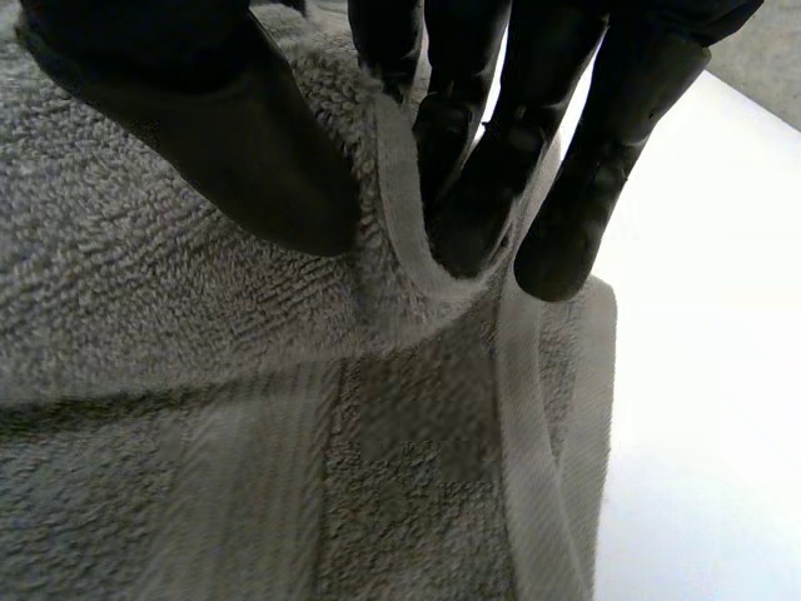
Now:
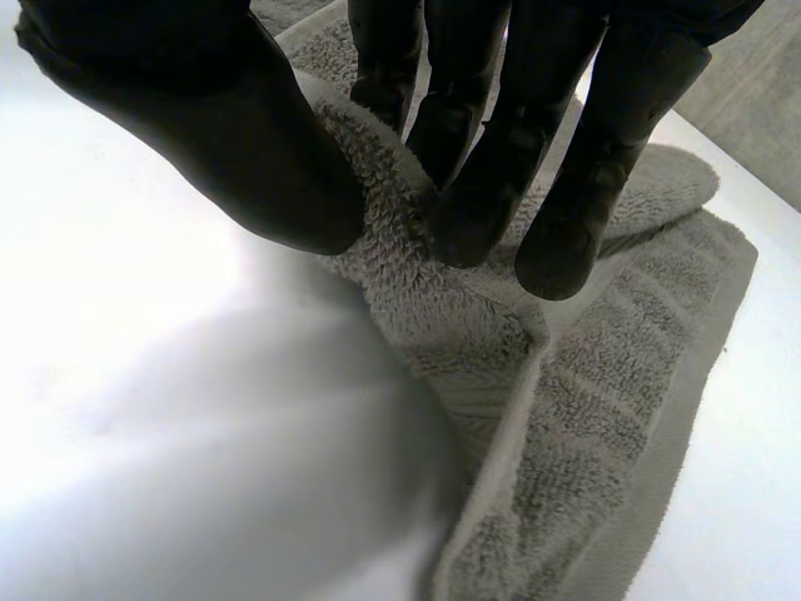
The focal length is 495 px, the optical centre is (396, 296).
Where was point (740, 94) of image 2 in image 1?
out of view
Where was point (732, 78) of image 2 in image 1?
out of view
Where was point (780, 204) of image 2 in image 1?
[717, 84]
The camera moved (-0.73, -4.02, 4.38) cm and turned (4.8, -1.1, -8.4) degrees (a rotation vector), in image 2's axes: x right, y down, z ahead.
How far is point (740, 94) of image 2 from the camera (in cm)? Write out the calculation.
Match in image 1: out of view, so can't triangulate
Depth ≈ 57.9 cm
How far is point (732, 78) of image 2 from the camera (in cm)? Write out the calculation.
Match in image 1: out of view, so can't triangulate
Depth ≈ 58.2 cm
